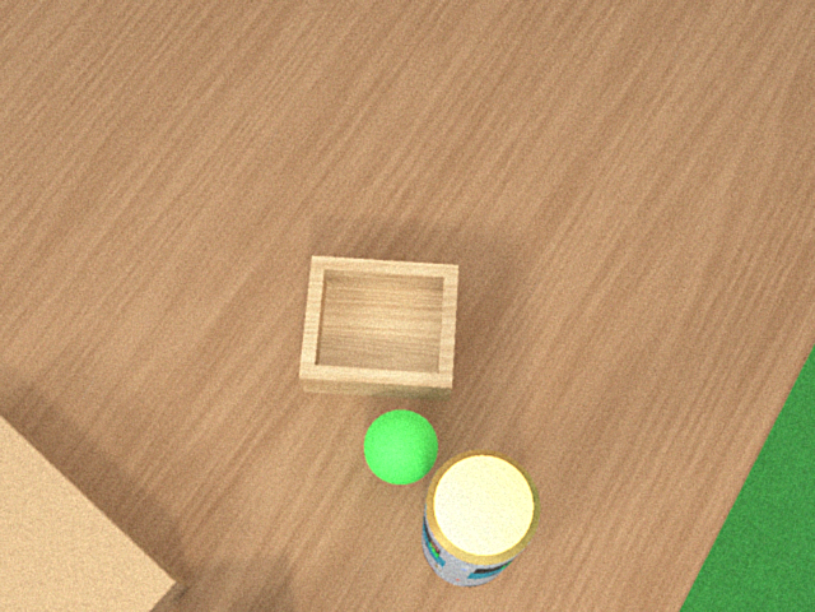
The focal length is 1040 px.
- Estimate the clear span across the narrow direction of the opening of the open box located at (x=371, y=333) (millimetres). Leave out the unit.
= 60
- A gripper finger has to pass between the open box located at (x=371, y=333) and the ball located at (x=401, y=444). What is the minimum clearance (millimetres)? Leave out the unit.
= 13
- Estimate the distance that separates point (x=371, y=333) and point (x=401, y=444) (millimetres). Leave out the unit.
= 85
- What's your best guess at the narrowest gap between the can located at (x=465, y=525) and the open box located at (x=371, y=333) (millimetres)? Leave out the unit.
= 56
